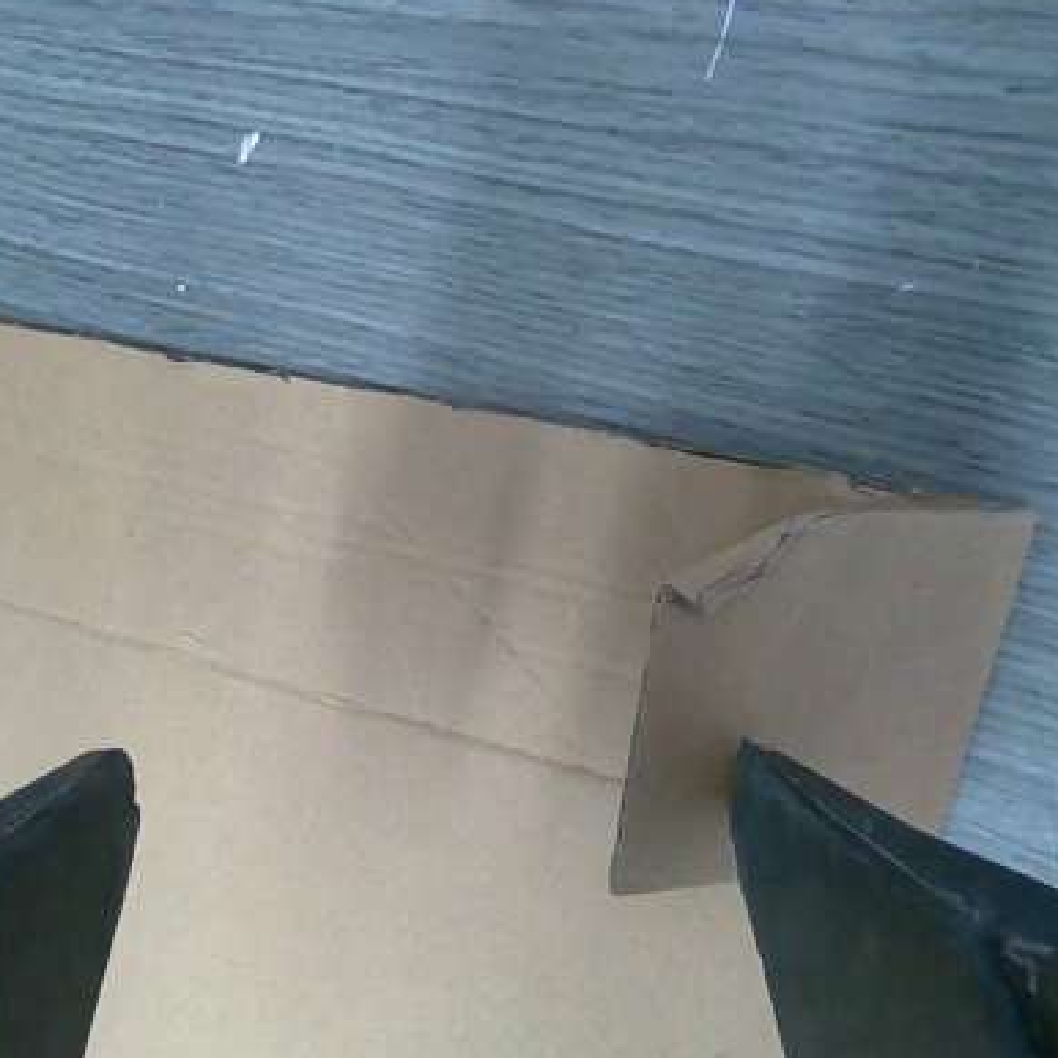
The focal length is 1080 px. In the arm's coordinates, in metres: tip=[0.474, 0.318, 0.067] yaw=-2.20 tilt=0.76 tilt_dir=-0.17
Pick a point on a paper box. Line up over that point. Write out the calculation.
Paper box: pixel (401, 645)
Going straight down, the gripper lands at: (529, 687)
Offset right in the picture ~ -0.025 m
Offset up in the picture ~ 0.005 m
Picture right, in the arm's axes = (cos(yaw), sin(yaw)) = (cos(-2.20), sin(-2.20)) = (-0.589, -0.808)
Picture up, in the arm's axes = (-sin(yaw), cos(yaw)) = (0.808, -0.589)
Move = offset right * picture right + offset up * picture up = -0.025 * (-0.589, -0.808) + 0.005 * (0.808, -0.589) = (0.019, 0.017) m
New position = tip + move = (0.474, 0.318) + (0.019, 0.017) = (0.493, 0.335) m
Distance to move = sqrt(0.019**2 + 0.017**2) = 0.025 m
Lined up already (within 0.02 m)? 0.025 >= 0.02, so no
